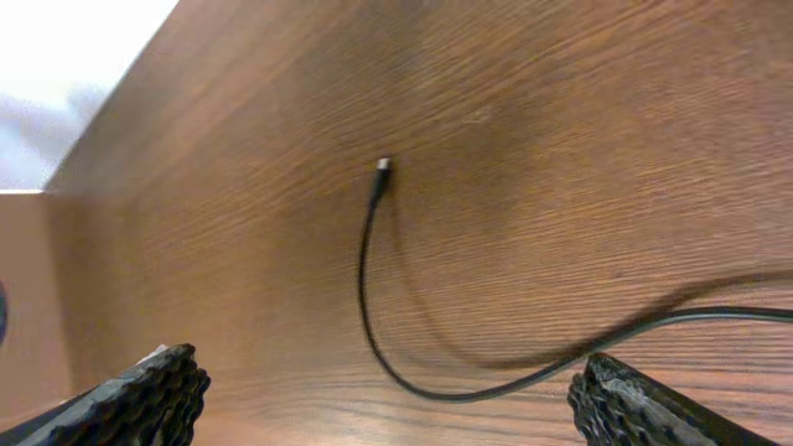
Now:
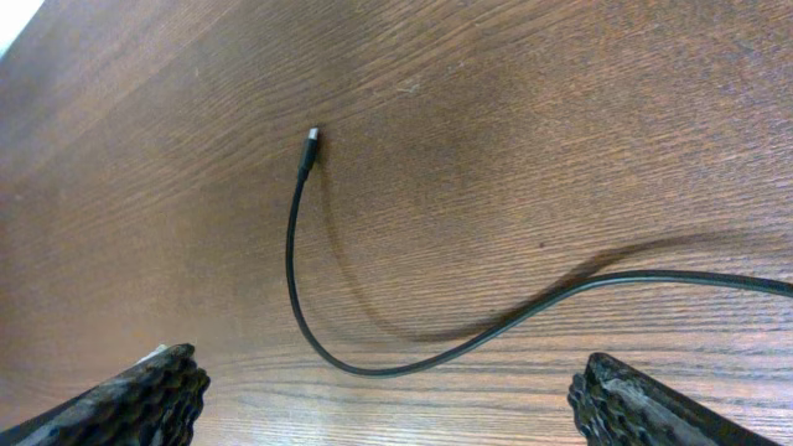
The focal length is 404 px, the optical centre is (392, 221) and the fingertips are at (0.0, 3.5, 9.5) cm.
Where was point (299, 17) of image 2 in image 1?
[370, 54]
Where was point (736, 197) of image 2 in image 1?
out of view
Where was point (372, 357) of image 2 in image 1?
[440, 381]
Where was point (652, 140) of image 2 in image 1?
[741, 170]
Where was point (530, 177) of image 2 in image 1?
[606, 207]
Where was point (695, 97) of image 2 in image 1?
[790, 124]
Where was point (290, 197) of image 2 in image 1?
[360, 223]
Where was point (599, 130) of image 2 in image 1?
[680, 159]
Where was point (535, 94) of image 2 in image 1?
[610, 124]
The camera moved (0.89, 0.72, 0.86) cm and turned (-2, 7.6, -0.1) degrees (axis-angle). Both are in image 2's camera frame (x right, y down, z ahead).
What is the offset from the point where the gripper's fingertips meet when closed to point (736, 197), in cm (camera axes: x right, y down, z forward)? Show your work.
Same point in image 1: out of view, so can't triangulate
Depth ≈ 14.7 cm
Right of the camera ≈ 12.7 cm
Down from the camera ≈ -0.9 cm
Offset = (right, down, depth) - fingertips = (12.7, -0.9, 14.7) - (0.0, 3.5, 9.5) = (12.7, -4.4, 5.2) cm
If I closed now, would that point be between the fingertips? no
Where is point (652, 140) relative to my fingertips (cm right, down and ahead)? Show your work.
Same point in image 1: (741, 170)
Lens distortion: small
Without the rotation = (741, 170) rotated by (2, -7.6, 0.1) degrees = (658, 162)
Parallax in y = 162 - 140 = 22 px
Pixels from centre = 162 - 221 = -59 px
Depth = (focal length * move down - pixels from centre * move ahead) / parallax = (404 * 0.72 - (-59) * 0.86) / 22 = (290.88 - (-50.74)) / 22 = 341.62 / 22 = 15.5 cm
Right of the camera ≈ 10.1 cm
Down from the camera ≈ -3.2 cm
Offset = (right, down, depth) - fingertips = (10.1, -3.2, 15.5) - (0.0, 3.5, 9.5) = (10.1, -6.7, 6.0) cm
If I closed now, would that point be between the fingertips? no
